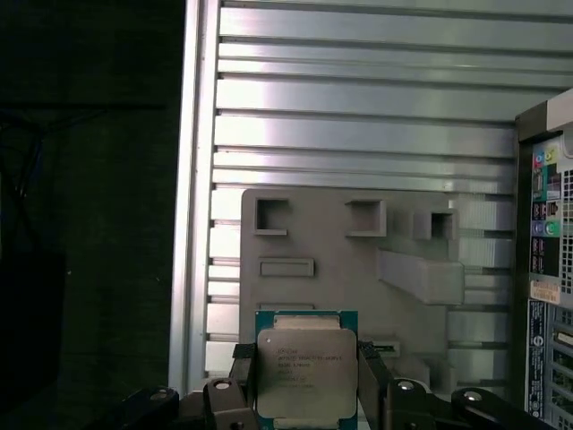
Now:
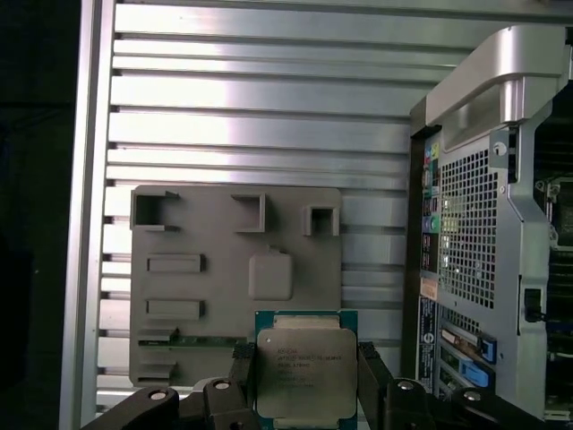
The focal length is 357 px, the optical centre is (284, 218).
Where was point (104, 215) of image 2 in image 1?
[210, 218]
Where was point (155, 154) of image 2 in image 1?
[261, 158]
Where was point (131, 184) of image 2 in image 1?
[237, 188]
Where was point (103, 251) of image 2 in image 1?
[209, 254]
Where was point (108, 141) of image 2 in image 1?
[214, 145]
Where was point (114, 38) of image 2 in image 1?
[218, 41]
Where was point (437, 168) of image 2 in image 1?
[555, 173]
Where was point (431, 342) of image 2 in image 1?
[540, 345]
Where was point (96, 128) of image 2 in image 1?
[200, 131]
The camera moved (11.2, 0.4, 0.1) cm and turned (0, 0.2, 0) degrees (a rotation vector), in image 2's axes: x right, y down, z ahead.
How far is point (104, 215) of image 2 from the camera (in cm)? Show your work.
Match in image 1: (210, 218)
Lens distortion: small
Without the rotation = (210, 218) rotated by (0, -0.2, 0) degrees = (209, 218)
Shift in x = 209 − 104 = 105 px
Pixels from centre = 209 − 284 = -75 px
Depth = (focal length × move right − pixels from centre × move ahead) / shift = (357 × 11.2 − (-75) × 0.1) / 105 = (3998.4 − (-7.5)) / 105 = 4005.9 / 105 = 38.2 cm
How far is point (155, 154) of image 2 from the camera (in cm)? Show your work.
Match in image 1: (261, 158)
Lens distortion: small
Without the rotation = (261, 158) rotated by (0, -0.2, 0) degrees = (260, 158)
Shift in x = 260 − 155 = 105 px
Pixels from centre = 260 − 284 = -24 px
Depth = (focal length × move right − pixels from centre × move ahead) / shift = (357 × 11.2 − (-24) × 0.1) / 105 = (3998.4 − (-2.4)) / 105 = 4000.8 / 105 = 38.1 cm
